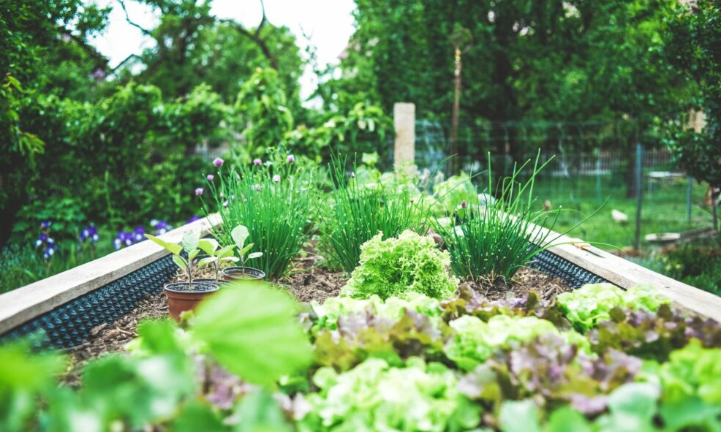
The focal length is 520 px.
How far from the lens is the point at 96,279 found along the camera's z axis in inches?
81.5

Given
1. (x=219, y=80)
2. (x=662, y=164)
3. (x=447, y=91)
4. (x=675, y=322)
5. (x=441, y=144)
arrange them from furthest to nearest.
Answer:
1. (x=219, y=80)
2. (x=662, y=164)
3. (x=447, y=91)
4. (x=441, y=144)
5. (x=675, y=322)

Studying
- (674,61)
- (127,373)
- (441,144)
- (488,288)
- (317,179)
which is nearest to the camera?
(127,373)

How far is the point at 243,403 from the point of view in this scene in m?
0.89

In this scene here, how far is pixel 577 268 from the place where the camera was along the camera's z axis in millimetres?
2545

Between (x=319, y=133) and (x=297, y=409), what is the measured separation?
13.6 feet

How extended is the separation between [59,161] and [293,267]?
3.83 metres

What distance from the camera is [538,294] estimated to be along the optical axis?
233cm

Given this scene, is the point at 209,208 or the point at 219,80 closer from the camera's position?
the point at 209,208

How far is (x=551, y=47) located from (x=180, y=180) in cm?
688

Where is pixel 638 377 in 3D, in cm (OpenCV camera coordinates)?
(61, 35, 114)

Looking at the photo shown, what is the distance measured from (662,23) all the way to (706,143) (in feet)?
3.83

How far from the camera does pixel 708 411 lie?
925mm

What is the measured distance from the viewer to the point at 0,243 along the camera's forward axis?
4.88 meters

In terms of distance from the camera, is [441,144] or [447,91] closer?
[441,144]

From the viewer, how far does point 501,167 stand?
9679 mm

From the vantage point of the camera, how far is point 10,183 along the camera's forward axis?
15.5ft

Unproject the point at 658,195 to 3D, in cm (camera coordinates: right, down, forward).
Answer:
(596, -41, 1045)

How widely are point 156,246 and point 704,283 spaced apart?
369 centimetres

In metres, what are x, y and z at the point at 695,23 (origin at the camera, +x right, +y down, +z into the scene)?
(2.53, -1.46, 3.97)

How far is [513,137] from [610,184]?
2652 millimetres

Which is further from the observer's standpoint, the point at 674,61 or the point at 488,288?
the point at 674,61

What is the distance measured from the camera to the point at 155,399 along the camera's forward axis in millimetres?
801
